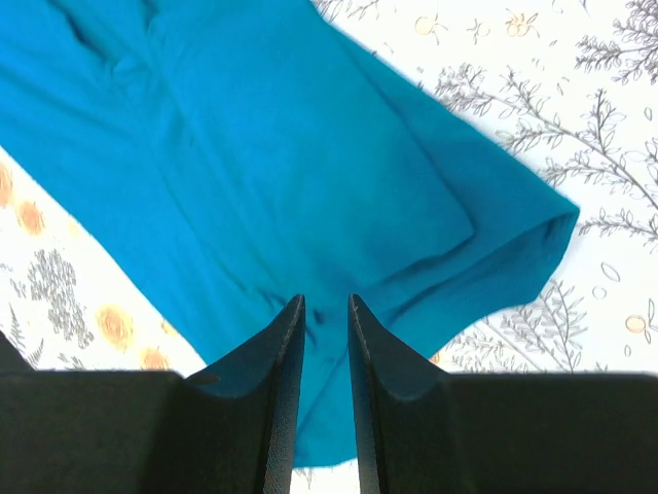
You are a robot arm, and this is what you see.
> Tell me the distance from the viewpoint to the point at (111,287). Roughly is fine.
30 centimeters
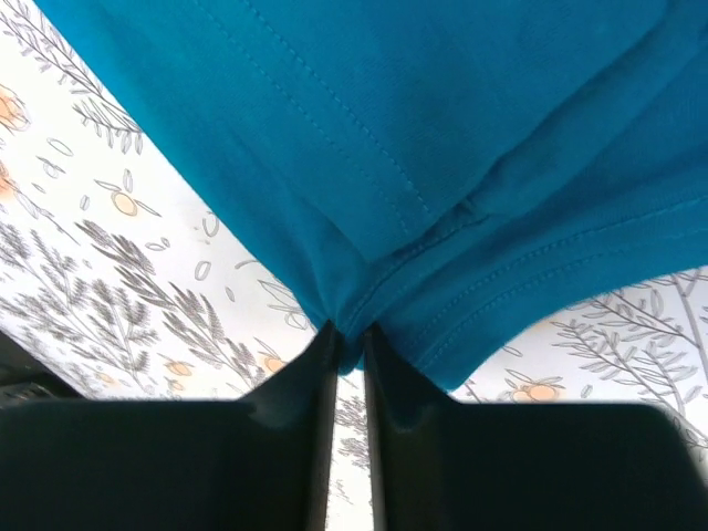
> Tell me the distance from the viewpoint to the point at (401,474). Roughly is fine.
5 centimeters
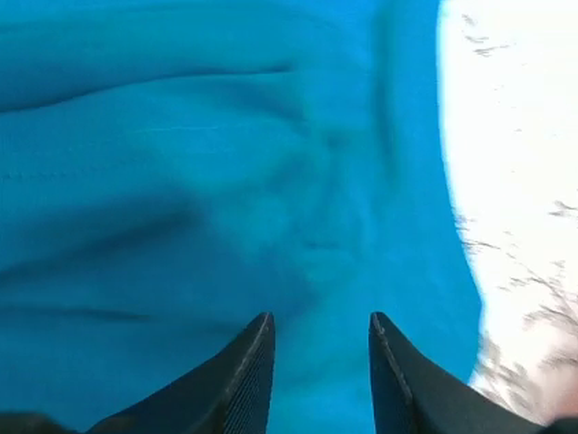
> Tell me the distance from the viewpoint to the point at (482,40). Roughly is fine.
21 centimeters
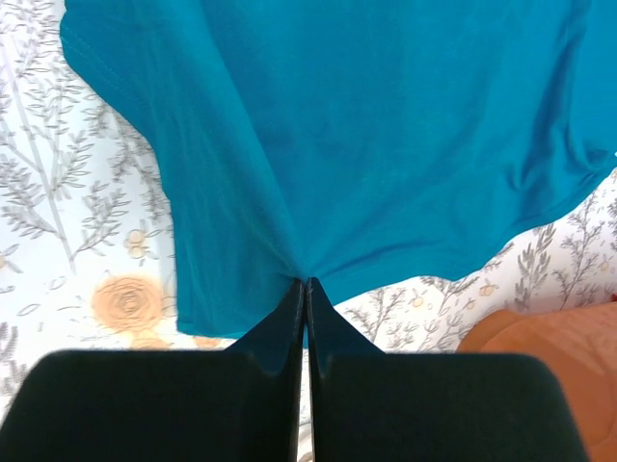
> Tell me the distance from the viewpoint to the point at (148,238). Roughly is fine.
23 centimeters
